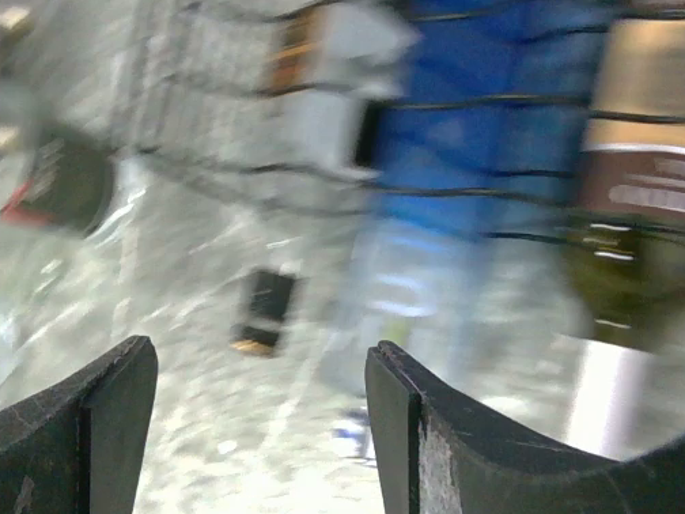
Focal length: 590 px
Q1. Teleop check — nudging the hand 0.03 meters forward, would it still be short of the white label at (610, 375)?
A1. yes

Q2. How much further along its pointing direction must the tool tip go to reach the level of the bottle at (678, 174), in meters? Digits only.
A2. 0.099

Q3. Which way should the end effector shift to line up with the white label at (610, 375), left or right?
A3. right

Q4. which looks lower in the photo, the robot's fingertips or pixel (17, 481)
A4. pixel (17, 481)

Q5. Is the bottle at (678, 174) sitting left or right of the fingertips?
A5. right

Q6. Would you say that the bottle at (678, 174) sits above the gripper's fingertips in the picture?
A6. yes

